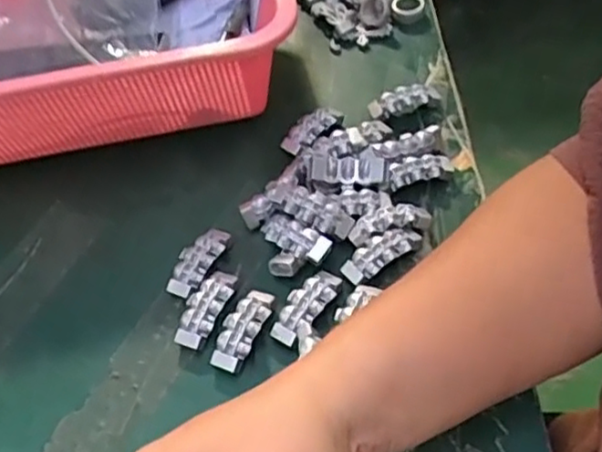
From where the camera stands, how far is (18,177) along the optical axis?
0.47 meters

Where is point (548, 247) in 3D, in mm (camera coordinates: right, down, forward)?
(109, 10, 292)

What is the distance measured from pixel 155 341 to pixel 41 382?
0.207 ft

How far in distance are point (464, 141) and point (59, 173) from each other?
0.894 ft

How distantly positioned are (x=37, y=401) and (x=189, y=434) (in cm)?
15.8

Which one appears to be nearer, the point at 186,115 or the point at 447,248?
the point at 447,248

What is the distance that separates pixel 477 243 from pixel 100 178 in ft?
0.87

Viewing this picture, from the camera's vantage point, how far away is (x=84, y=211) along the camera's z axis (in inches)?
17.18

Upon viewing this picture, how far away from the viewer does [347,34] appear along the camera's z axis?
0.51 metres

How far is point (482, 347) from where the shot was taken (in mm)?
272

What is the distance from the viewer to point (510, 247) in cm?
28.9

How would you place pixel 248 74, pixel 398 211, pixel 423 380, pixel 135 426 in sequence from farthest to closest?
pixel 248 74, pixel 398 211, pixel 135 426, pixel 423 380

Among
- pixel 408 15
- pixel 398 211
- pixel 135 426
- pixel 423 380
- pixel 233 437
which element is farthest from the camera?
pixel 408 15

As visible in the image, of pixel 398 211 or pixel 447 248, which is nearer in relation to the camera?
pixel 447 248

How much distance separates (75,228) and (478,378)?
0.895 ft

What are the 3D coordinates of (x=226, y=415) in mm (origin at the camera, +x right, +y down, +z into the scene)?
(-26, 66, 233)

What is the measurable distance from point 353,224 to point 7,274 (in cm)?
21.2

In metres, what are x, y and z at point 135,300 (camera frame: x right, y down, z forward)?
(-0.094, 0.043, 0.382)

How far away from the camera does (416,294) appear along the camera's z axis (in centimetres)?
27.7

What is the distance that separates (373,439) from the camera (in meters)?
0.25

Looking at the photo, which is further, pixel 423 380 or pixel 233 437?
pixel 423 380

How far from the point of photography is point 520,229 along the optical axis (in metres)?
0.30

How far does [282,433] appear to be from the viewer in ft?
0.73
